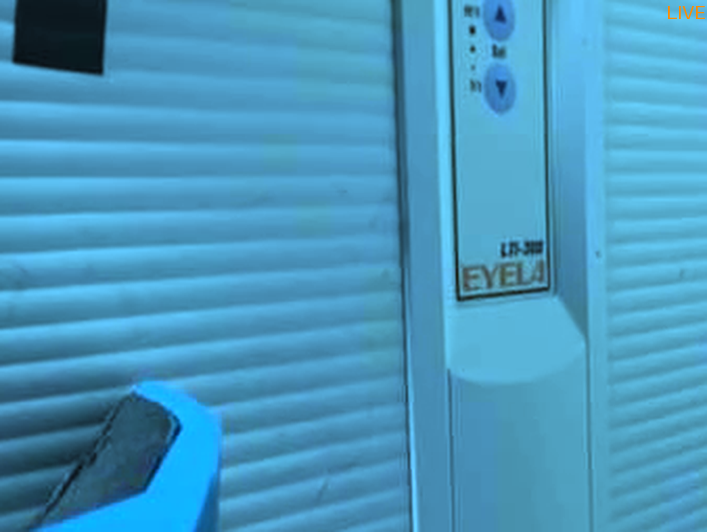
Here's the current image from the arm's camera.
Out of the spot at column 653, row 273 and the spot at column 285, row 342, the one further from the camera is the spot at column 653, row 273.
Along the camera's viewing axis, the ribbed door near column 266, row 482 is 0.113 metres out.
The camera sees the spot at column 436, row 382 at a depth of 0.126 metres.
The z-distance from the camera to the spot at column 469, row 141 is 0.129 metres.
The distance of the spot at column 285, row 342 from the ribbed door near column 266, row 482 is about 0.017 metres.
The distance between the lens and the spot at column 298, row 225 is 0.114 metres.
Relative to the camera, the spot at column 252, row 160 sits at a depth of 0.111 metres.
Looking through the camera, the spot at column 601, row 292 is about 0.141 metres away.
